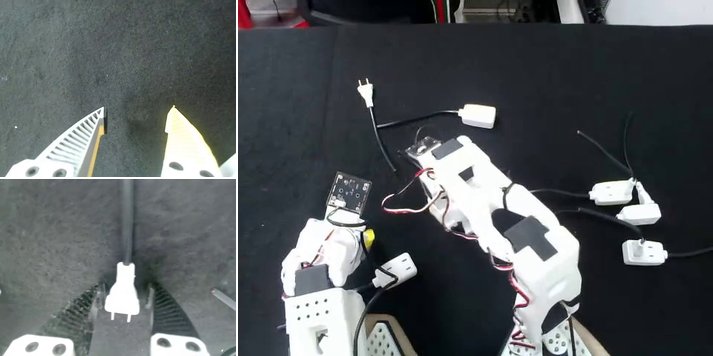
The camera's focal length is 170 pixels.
What depth does the camera see the point at <79, 117> at? A rough figure will do. The picture puts the point at <79, 117> at a depth of 147 millimeters.
camera to the black cloth at <118, 55> distance pls
A rough figure will do. The estimated depth of the black cloth at <118, 55> from the camera is 144 millimeters.
In this picture, how far from the camera is the point at <159, 23>? A rough figure will do. Relative to the camera, the point at <159, 23> sits at a depth of 137 millimeters.
How far back from the lens is the point at <174, 149>? A rough figure will do. Looking through the camera, the point at <174, 149> is about 88 millimeters away.
